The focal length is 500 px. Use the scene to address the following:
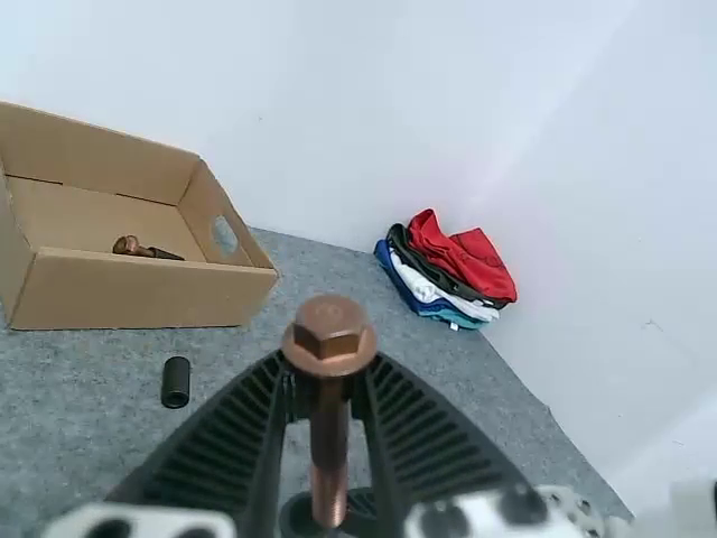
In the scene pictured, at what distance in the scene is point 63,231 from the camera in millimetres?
426

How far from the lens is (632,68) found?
68.2cm

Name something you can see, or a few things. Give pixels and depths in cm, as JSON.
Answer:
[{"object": "copper bolt", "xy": [327, 418], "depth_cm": 12.7}]

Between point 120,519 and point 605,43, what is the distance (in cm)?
82.7

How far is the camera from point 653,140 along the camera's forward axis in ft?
2.140

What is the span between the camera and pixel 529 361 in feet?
2.429

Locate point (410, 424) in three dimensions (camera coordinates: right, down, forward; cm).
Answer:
(1.0, 2.8, 9.3)

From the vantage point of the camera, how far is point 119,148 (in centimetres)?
47.9

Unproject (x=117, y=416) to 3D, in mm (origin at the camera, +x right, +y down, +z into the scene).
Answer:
(-153, 94, 325)

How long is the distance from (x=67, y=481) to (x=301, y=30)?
17.17 inches

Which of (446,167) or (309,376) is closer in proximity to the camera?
(309,376)

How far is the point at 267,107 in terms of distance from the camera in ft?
1.795

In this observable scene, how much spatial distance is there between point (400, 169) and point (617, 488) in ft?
1.636

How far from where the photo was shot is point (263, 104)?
543mm

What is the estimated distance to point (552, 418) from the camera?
2.318ft

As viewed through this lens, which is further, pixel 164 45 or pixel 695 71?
pixel 695 71

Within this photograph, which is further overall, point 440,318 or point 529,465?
point 440,318

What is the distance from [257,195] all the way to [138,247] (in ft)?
0.724
